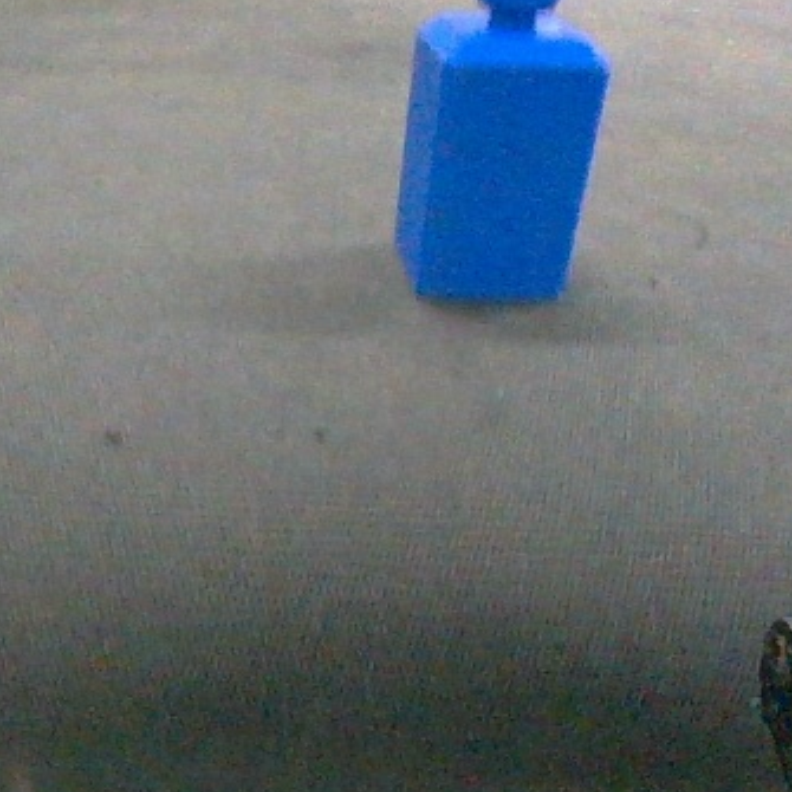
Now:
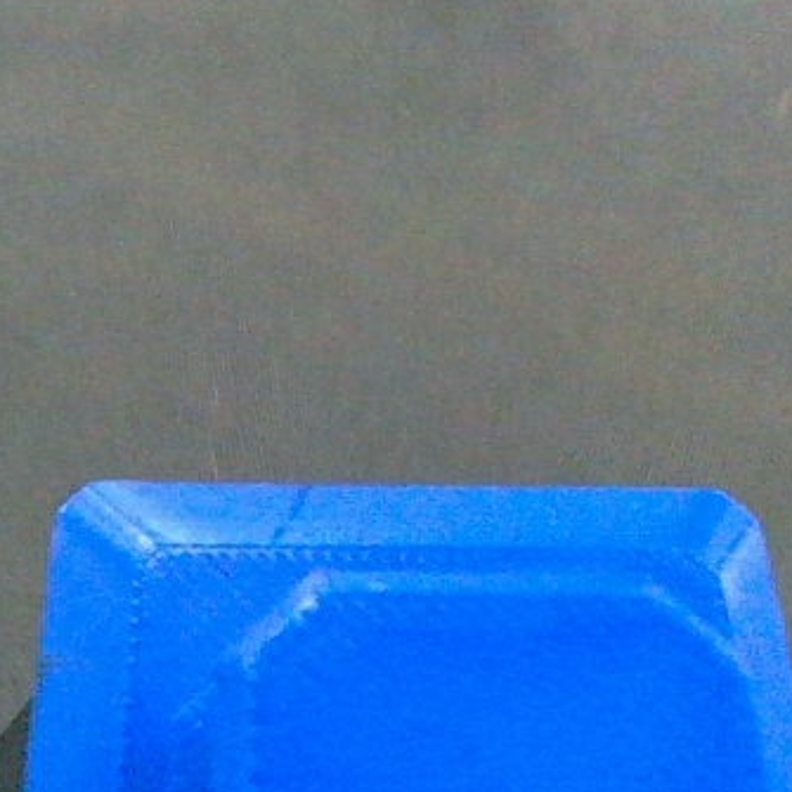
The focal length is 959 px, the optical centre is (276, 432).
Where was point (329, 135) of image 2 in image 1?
[313, 78]
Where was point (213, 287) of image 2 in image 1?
[267, 117]
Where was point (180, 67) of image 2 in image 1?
[204, 61]
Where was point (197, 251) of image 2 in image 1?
[250, 107]
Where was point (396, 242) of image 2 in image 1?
[372, 103]
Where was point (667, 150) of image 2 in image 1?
hidden
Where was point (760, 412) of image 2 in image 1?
[614, 141]
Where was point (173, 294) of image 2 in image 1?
[243, 118]
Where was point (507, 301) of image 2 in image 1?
hidden
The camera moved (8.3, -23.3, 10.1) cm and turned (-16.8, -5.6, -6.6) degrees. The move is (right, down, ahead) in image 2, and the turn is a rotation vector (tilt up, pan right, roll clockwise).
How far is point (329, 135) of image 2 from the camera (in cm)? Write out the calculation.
In image 1: (313, 78)
Lens distortion: small
With the camera's turn undone = (313, 78) rotated by (16.8, 5.6, 6.6) degrees = (490, -284)
Shift in y = -284 - 135 = -419 px
Pixels from centre = -284 - 432 = -716 px
Depth = (focal length * move down - pixels from centre * move ahead) / shift = (959 * (-23.3) - (-716) * 10.1) / (-419) = (-22344.7 - (-7231.6)) / (-419) = -15113.1 / (-419) = 36.1 cm
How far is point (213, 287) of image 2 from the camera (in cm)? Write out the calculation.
In image 1: (267, 117)
Lens distortion: small
With the camera's turn undone = (267, 117) rotated by (16.8, 5.6, 6.6) degrees = (428, -235)
Shift in y = -235 - 287 = -522 px
Pixels from centre = -235 - 432 = -667 px
Depth = (focal length * move down - pixels from centre * move ahead) / shift = (959 * (-23.3) - (-667) * 10.1) / (-522) = (-22344.7 - (-6736.7)) / (-522) = -15608 / (-522) = 29.9 cm
